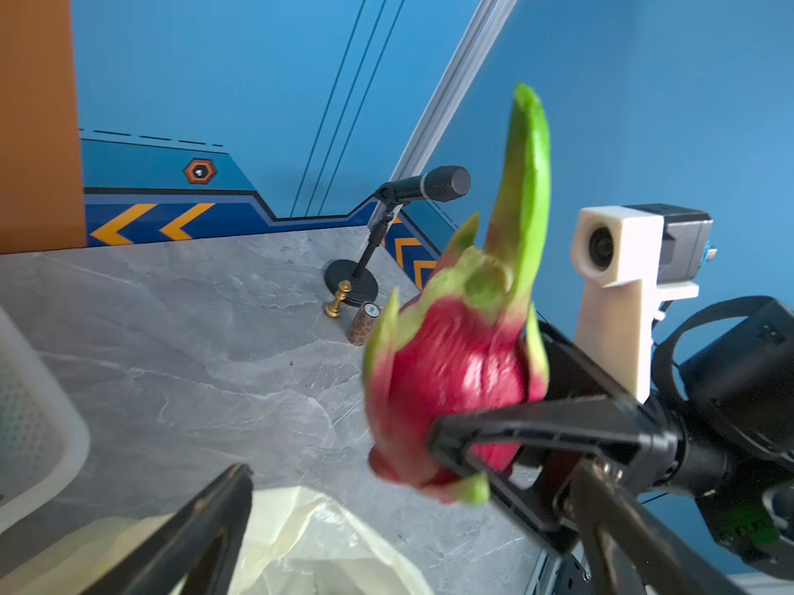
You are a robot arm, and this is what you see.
**Is the gripper currently left of the dragon fruit seen at 452,360? (yes/no)**
Yes

**relative to the dragon fruit seen at 452,360, is the white perforated basket seen at 33,459 left or right in the picture?**
Left

**The white perforated basket seen at 33,459 is fixed in place. Closer to the camera or farther from it: which way does the dragon fruit seen at 452,360 have to go to reach it?**
Farther

**In the image, does the dragon fruit seen at 452,360 appear up or down from the white perforated basket seen at 33,459?**
Up

